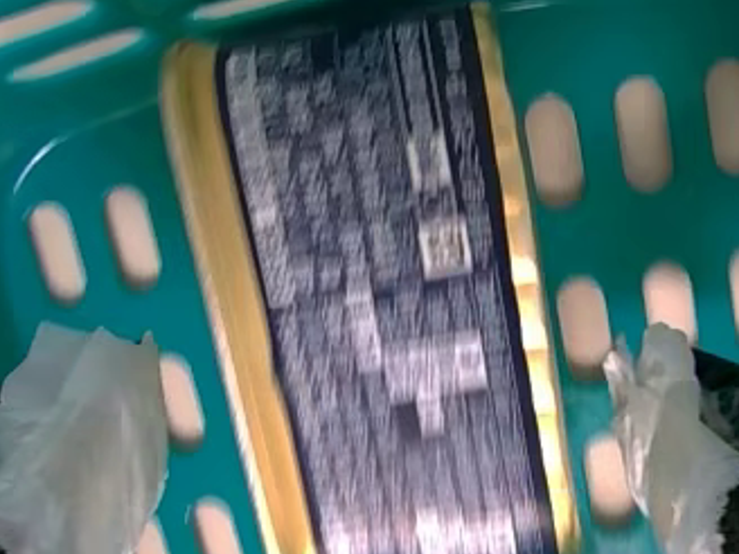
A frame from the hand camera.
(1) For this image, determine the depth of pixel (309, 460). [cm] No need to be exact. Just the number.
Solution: 14
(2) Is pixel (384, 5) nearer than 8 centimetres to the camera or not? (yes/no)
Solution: no
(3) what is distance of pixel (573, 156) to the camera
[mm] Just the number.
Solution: 172
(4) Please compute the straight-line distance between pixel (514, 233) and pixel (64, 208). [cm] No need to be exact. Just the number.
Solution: 10
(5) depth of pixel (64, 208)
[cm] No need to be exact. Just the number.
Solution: 19
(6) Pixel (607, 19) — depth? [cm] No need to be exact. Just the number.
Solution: 17
